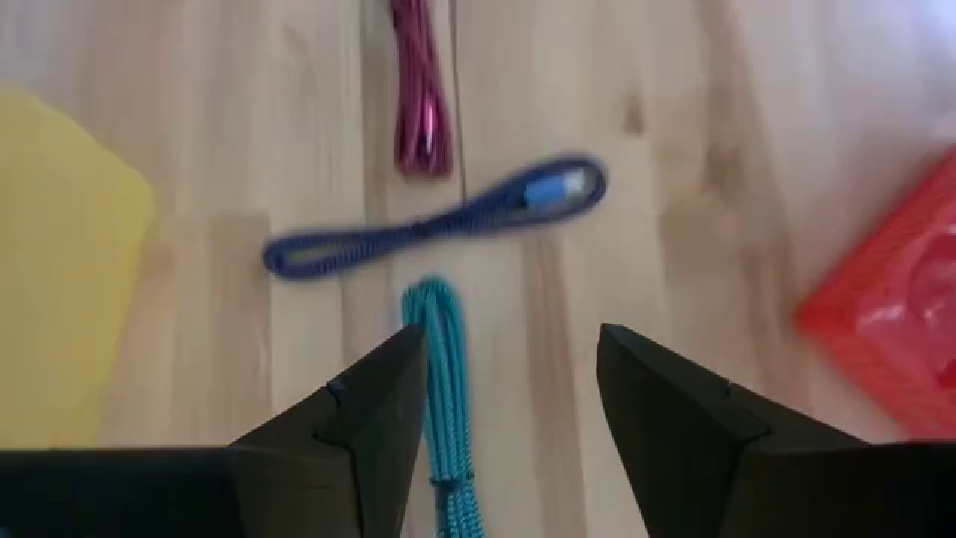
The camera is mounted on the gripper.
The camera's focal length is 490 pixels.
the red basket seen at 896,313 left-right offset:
Right: 16 cm.
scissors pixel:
No scissors visible.
